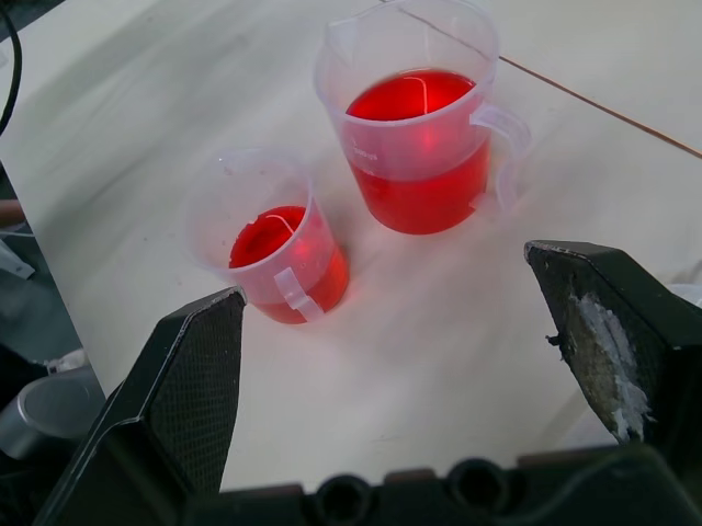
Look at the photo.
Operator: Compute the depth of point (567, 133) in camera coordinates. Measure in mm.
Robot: About 290 mm.
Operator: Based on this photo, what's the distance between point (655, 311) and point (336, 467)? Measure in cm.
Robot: About 19.5 cm.
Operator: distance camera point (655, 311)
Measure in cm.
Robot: About 6.2 cm.
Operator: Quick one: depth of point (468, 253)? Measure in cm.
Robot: About 26.9 cm.
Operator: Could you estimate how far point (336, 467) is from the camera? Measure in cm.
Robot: About 22.3 cm.
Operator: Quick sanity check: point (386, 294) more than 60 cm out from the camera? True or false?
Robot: False.
